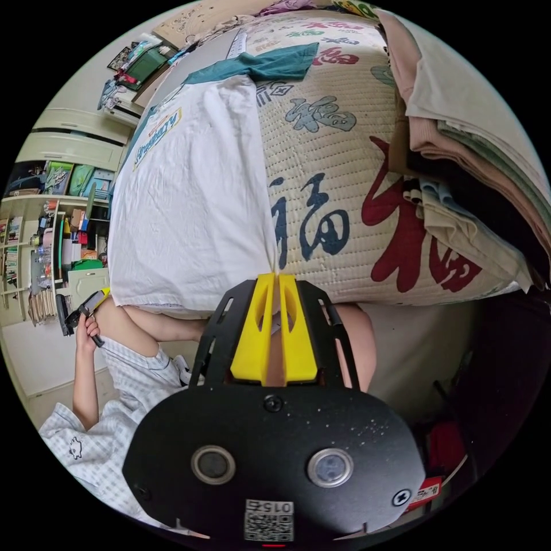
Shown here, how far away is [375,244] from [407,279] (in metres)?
0.07

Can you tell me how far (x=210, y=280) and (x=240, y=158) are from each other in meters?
0.19

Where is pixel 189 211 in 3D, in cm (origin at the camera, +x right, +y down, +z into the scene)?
(-14.4, -11.3, 22.7)

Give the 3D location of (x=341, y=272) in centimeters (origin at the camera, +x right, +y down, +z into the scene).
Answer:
(7.6, -1.0, 18.6)

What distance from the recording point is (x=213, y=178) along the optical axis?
0.689 ft

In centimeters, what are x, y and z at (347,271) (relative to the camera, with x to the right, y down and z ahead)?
(8.4, -1.1, 18.4)

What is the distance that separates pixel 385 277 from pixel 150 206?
0.45 meters

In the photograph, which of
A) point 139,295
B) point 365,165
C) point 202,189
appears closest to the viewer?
point 365,165

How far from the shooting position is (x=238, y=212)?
207mm

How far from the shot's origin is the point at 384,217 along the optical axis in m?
0.16

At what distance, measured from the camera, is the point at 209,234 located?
219 millimetres

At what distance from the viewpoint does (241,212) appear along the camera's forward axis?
0.676ft

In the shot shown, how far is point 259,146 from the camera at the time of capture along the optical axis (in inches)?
7.65

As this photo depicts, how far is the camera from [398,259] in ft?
0.53

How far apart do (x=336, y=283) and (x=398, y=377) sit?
98.2cm

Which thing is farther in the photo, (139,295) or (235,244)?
(139,295)

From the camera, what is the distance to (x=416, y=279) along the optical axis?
165 millimetres

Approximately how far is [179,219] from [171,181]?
98 millimetres

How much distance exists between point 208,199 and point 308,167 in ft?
0.50

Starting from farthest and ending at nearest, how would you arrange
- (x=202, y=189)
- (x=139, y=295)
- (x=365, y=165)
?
1. (x=139, y=295)
2. (x=202, y=189)
3. (x=365, y=165)

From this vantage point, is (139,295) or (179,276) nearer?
(179,276)

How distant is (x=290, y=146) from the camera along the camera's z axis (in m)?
0.18
